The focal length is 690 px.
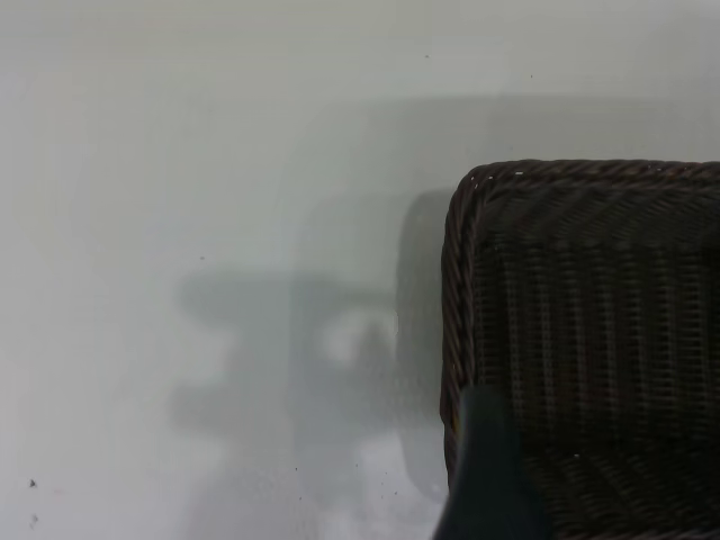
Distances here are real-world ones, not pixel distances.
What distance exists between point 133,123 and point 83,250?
8.0 centimetres

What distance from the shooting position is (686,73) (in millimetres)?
443

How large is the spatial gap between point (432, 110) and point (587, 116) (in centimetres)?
9.7

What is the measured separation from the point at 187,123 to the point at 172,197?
4.6 centimetres

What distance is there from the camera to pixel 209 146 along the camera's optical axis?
0.407m

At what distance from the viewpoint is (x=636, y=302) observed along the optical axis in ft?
1.360

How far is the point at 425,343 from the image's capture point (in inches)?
16.07

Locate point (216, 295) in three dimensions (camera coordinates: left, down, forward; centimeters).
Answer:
(8.7, 1.0, 39.8)

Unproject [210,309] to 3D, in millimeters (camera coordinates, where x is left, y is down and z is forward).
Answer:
(90, 18, 397)

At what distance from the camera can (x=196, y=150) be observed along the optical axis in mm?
407

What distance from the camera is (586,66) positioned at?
436 mm

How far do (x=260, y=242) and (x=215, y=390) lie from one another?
0.292 feet

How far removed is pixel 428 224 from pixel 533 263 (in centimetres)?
6.7

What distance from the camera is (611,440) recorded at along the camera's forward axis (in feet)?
1.309

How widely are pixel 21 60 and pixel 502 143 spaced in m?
0.287

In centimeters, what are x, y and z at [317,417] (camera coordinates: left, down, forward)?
(2.9, 8.0, 39.6)

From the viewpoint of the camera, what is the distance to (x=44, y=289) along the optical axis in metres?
0.390

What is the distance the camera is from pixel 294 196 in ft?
1.338
